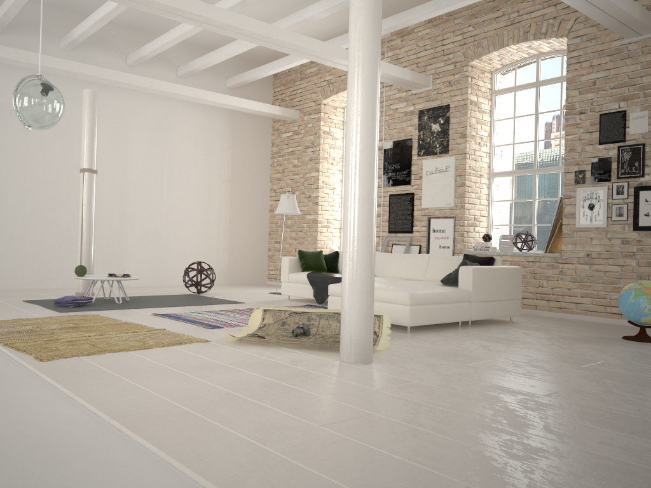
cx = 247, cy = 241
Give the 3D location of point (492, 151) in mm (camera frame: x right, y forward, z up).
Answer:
(3911, 9049, 1430)

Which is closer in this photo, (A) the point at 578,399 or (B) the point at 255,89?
(A) the point at 578,399

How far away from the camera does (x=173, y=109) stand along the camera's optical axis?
36.2 feet

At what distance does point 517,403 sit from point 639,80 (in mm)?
5666

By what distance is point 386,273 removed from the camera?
809cm

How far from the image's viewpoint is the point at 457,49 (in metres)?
8.85

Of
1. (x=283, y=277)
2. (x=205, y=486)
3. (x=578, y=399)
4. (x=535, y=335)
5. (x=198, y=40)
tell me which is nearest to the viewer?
(x=205, y=486)

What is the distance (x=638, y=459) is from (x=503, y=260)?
6.21 m

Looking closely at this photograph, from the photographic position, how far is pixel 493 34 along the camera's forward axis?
27.5ft

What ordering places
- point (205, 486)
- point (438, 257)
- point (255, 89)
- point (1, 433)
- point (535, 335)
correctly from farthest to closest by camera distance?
point (255, 89), point (438, 257), point (535, 335), point (1, 433), point (205, 486)

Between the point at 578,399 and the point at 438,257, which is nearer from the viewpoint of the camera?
the point at 578,399

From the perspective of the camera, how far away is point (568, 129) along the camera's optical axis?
7.50 m

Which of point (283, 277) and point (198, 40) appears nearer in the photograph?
point (283, 277)

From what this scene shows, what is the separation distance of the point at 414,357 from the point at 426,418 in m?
1.64

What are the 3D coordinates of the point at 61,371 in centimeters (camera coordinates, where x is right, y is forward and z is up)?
(-118, 360, -83)

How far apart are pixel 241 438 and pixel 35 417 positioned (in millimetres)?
1032

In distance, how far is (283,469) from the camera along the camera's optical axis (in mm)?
2129

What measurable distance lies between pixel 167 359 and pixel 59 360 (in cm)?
74

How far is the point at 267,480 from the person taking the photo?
2025 mm

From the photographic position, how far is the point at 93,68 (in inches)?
360

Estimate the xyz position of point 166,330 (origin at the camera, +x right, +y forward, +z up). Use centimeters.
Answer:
(-77, 534, -85)

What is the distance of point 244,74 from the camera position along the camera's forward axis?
11240mm

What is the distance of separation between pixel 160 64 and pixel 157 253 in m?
3.62
